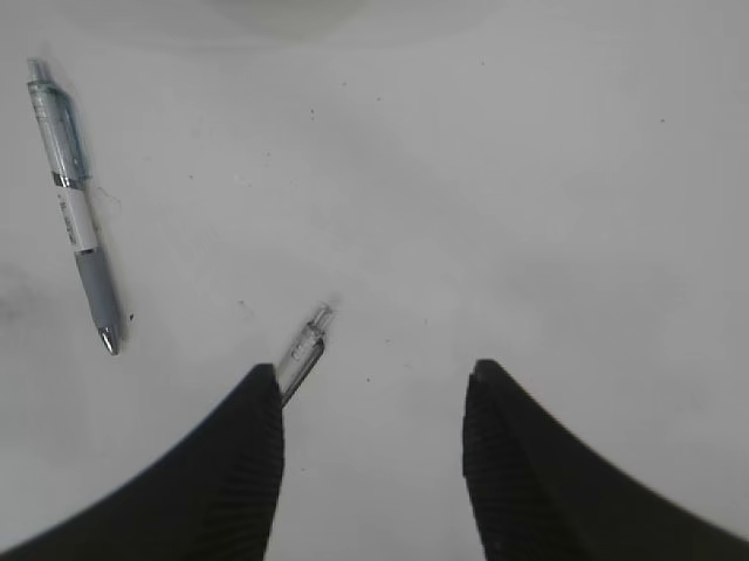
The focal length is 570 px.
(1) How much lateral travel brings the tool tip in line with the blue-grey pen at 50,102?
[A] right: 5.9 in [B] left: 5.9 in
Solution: [B] left: 5.9 in
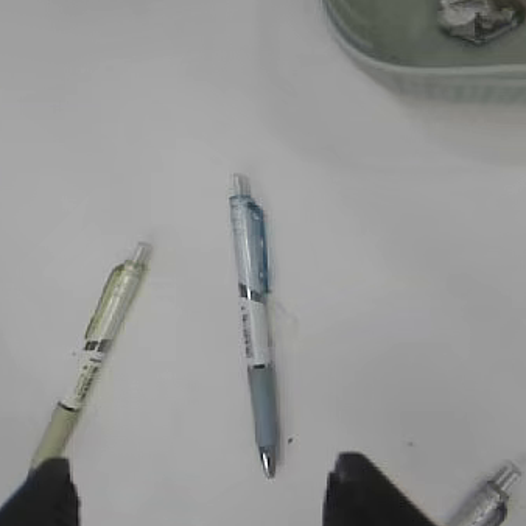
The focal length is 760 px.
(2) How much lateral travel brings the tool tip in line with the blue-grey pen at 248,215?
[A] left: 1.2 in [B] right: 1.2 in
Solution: [B] right: 1.2 in
